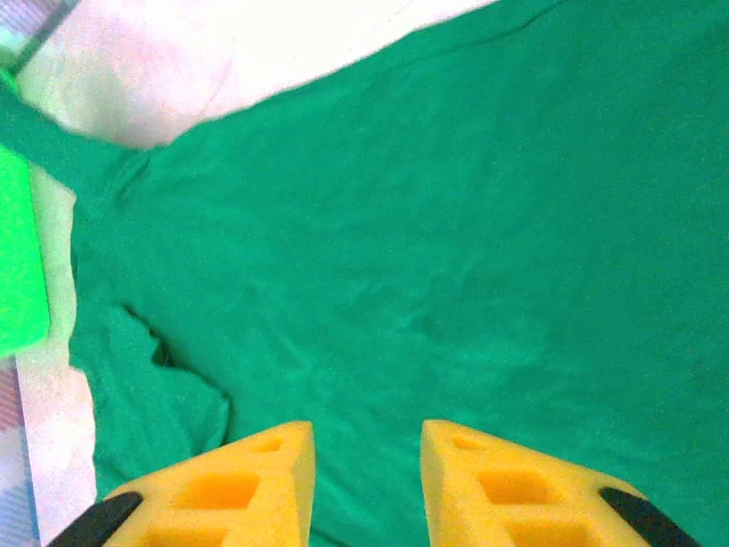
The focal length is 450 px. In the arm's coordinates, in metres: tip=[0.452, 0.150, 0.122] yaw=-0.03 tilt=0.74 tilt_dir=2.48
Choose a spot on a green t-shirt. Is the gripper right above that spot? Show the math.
Green t-shirt: at (399, 251)
Where the gripper would land: (523, 350)
Offset right in the image ≈ -0.057 m
Offset up in the image ≈ 0.040 m
Image right, in the arm's axes = (cos(yaw), sin(yaw)) = (cos(-0.03), sin(-0.03)) = (1.000, -0.030)
Image up, in the arm's axes = (-sin(yaw), cos(yaw)) = (0.030, 1.000)
Move = offset right * image right + offset up * image up = -0.057 * (1.000, -0.030) + 0.040 * (0.030, 1.000) = (-0.056, 0.042) m
Goal = tip + move = (0.452, 0.150) + (-0.056, 0.042) = (0.396, 0.192) m
Distance to move = sqrt((-0.056)^2 + 0.042^2) = 0.070 m
Lined up (within 0.02 m)? 0.070 >= 0.02, so no
